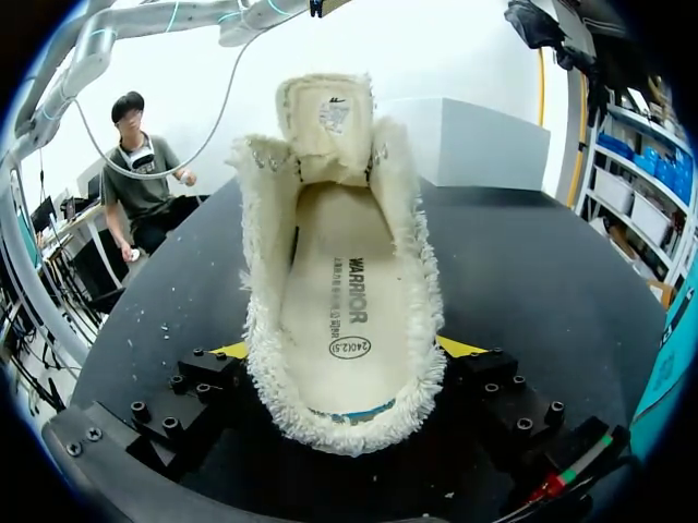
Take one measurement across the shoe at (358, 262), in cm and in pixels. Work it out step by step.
True size ≈ 7.4 cm
Edge pixels: (248, 273), (433, 256)
Apparent size = √((433 - 248)² + (273 - 256)²) = 186 px
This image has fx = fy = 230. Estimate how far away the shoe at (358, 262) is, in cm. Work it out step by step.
Distance = focal length × true size / apparent size = 230 × 7.4 / 186 = 9.2 cm
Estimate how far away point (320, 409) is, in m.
0.073
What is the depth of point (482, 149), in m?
0.299
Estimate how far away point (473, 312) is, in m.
0.132
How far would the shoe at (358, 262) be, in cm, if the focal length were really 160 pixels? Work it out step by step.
Distance = focal length × true size / apparent size = 160 × 7.4 / 186 = 6.4 cm
